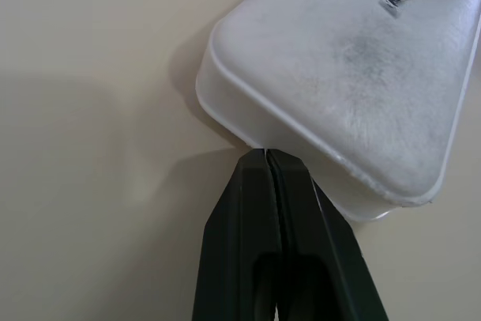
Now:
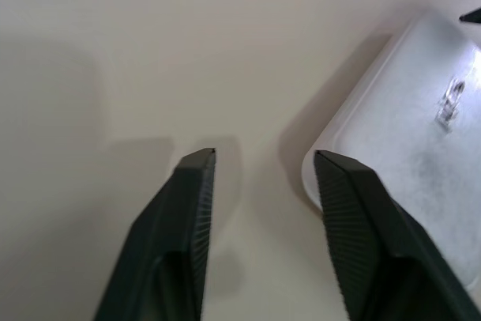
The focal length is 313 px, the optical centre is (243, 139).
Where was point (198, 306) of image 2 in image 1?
on the gripper
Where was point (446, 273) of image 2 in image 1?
on the gripper
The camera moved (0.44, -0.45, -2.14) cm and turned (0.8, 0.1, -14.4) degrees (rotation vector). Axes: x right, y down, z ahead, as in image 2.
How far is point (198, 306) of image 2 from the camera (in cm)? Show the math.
In image 1: it moves with the camera, so can't triangulate
Depth ≈ 6.9 cm
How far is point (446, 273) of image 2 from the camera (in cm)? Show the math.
In image 1: it moves with the camera, so can't triangulate
Depth ≈ 6.2 cm
